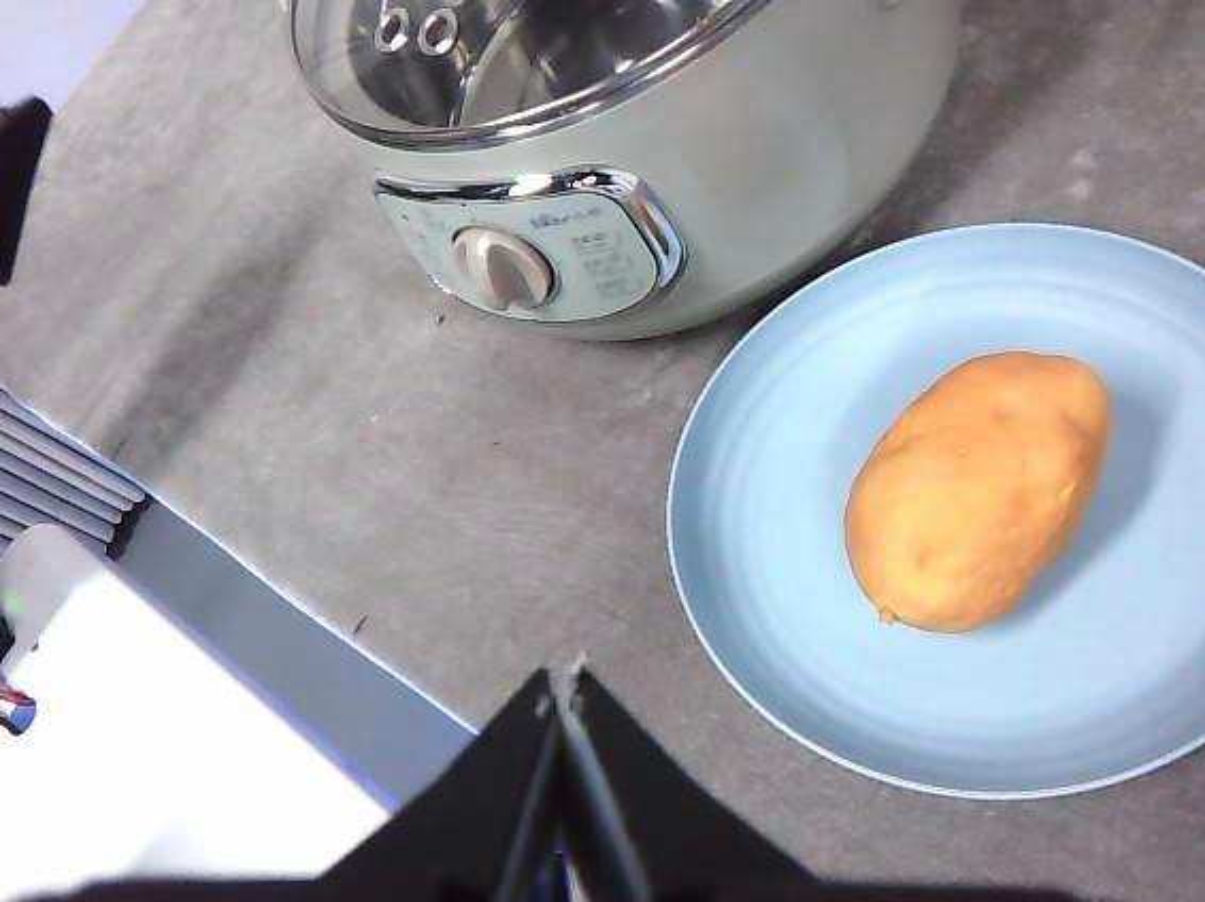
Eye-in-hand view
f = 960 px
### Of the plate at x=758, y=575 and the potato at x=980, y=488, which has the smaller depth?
The potato.

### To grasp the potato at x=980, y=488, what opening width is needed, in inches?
Approximately 2.4 in.

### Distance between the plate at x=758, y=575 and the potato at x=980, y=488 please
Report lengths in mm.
Approximately 94 mm.

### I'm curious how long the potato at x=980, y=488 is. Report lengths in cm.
Approximately 9.4 cm.

